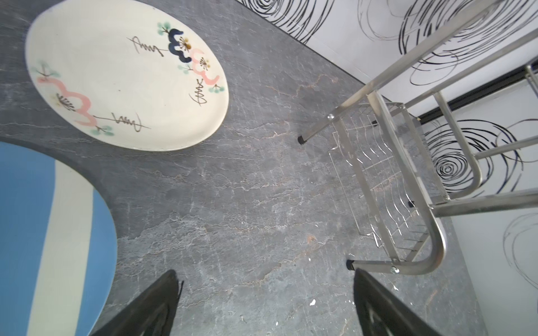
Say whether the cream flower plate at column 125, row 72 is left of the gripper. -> yes
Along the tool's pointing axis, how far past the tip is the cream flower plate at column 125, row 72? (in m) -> 0.195 metres
